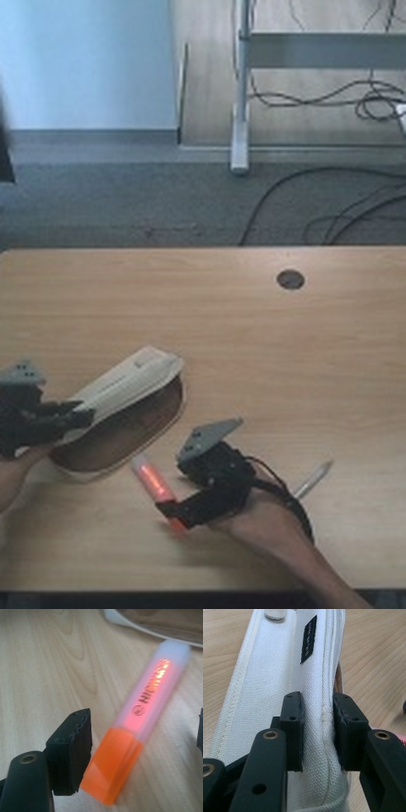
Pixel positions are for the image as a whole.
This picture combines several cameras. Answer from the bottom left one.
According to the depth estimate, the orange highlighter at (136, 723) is 4 inches from the camera.
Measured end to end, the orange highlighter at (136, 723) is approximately 5 inches.
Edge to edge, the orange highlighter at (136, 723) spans 1 inch.
